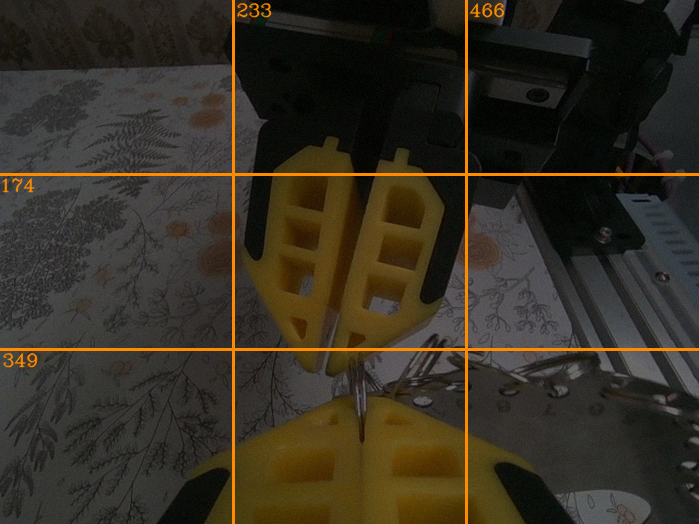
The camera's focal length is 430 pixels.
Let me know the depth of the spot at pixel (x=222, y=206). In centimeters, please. 38.0 cm
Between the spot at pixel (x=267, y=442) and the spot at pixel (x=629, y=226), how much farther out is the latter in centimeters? 27.7 cm
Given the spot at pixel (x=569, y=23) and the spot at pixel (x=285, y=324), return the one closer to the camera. The spot at pixel (x=285, y=324)
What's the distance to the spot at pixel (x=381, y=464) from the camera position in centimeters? 6.5 cm
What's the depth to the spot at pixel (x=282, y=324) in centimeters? 11.9 cm
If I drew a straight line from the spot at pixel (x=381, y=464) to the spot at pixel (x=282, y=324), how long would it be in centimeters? 6.1 cm
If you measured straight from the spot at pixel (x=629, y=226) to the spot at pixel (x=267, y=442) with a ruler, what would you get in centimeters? 37.3 cm
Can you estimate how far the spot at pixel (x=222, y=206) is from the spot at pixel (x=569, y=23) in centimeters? 30.4 cm
